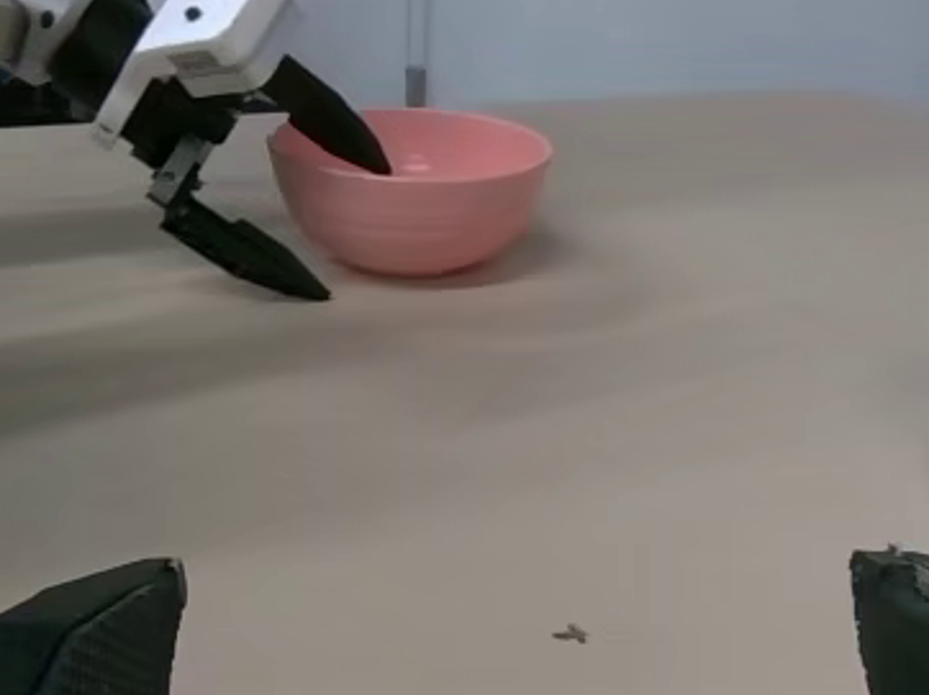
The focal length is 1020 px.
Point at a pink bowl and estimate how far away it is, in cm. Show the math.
Pixel: (455, 203)
Endpoints: (283, 193), (537, 193)
Size in pixels = 537 - 283 = 254 px
Real size: about 10.9 cm
Distance from the camera = focal length * real size / size in pixels = 1020 * 10.9 / 254 = 43.8 cm
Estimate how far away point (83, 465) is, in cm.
31.6
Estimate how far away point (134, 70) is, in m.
0.371
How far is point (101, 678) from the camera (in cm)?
7.9
